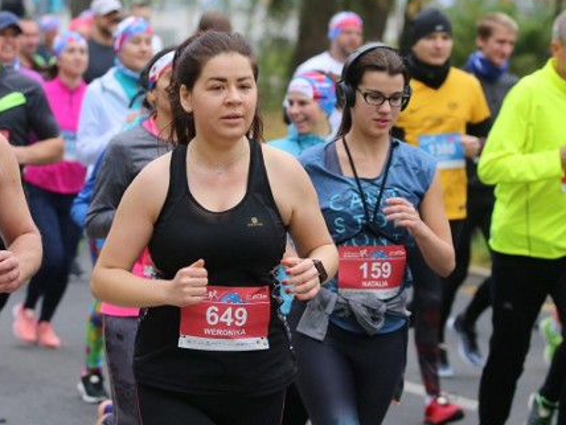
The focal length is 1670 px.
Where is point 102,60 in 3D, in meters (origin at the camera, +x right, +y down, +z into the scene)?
(-1.41, -1.19, 13.01)

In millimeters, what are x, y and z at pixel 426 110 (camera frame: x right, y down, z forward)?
(794, -565, 9297)

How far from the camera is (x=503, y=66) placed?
1052cm

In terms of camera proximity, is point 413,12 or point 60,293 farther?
point 413,12

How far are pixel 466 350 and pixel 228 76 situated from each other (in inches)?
236

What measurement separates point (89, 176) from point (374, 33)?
14688 mm

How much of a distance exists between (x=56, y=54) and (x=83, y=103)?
2.18m

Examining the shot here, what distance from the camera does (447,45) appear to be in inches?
366

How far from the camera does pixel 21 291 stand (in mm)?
12656

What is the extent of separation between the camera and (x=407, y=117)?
9.32m

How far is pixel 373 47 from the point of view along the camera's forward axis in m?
5.86

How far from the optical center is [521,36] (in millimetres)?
18893

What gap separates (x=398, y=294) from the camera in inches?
228

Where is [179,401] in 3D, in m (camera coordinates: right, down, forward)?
(-0.28, 0.52, 4.58)

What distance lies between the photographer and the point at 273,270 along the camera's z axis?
4635 mm

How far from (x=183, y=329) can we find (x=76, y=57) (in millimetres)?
6298

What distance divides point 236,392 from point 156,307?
319 mm

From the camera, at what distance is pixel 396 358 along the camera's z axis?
5678mm

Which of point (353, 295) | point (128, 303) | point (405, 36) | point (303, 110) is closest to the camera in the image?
point (128, 303)

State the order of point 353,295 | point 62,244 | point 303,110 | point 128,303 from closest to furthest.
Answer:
point 128,303 < point 353,295 < point 303,110 < point 62,244

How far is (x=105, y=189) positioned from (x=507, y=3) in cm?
1433

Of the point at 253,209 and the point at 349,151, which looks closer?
the point at 253,209

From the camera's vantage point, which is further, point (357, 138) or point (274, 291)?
point (357, 138)
